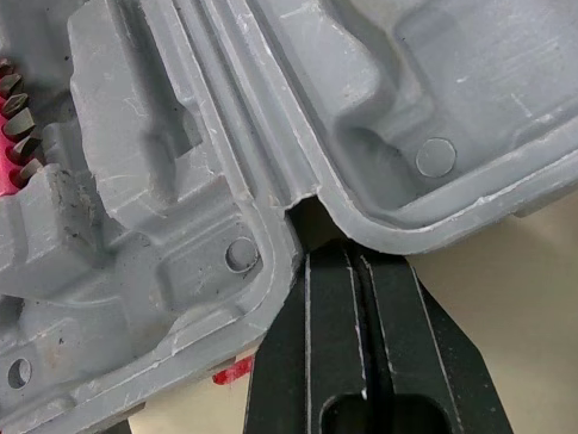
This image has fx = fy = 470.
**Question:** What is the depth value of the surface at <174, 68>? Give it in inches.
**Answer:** 4.5

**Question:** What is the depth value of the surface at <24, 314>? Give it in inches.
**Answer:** 5.2

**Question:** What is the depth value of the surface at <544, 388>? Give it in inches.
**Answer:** 3.4

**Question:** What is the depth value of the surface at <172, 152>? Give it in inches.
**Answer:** 4.5

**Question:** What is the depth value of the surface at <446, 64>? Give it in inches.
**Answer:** 4.1

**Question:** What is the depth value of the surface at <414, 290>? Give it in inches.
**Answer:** 2.9

